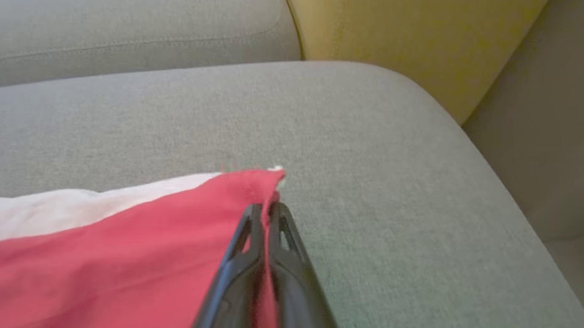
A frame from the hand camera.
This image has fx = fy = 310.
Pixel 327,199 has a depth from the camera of 8.5in.
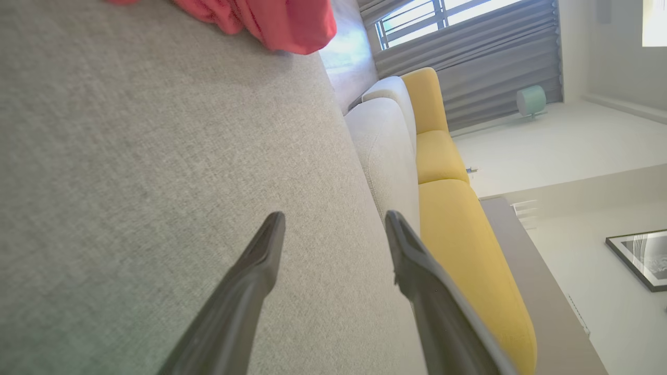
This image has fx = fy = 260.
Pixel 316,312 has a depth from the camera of 7.7in.
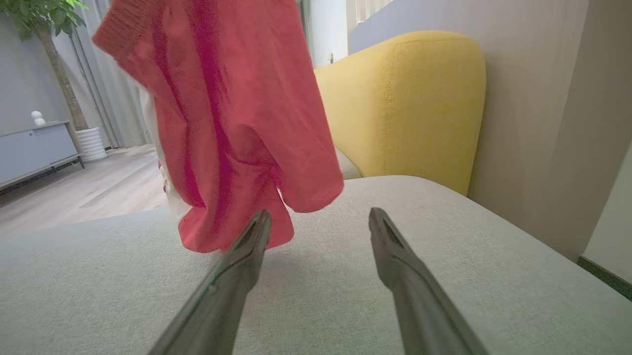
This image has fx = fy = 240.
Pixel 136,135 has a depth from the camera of 134.1in.
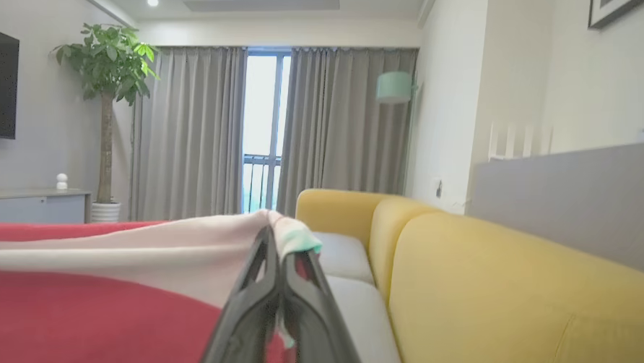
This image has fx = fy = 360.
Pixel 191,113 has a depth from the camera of 150.0in.
